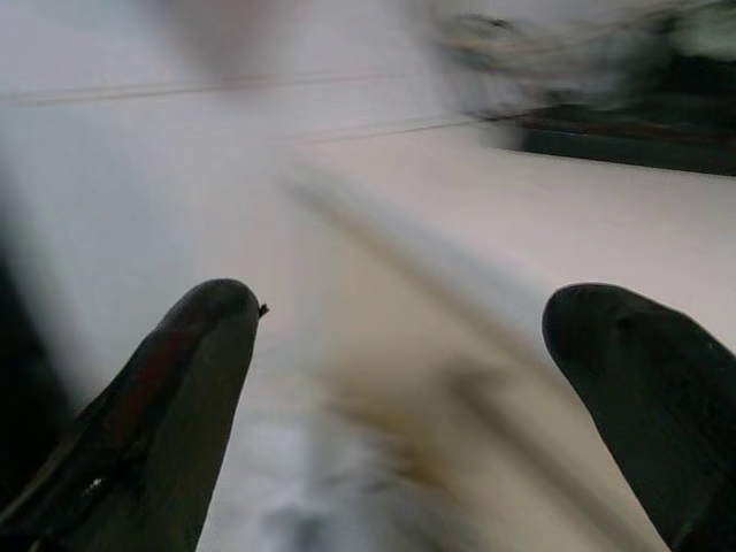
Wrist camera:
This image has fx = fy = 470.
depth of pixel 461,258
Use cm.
35.5 centimetres

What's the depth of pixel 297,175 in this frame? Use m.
0.404 metres

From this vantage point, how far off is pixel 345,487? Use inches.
11.4 inches

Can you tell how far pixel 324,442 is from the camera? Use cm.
31.7 centimetres

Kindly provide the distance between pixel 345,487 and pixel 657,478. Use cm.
24.6 centimetres

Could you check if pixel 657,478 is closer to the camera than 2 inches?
no

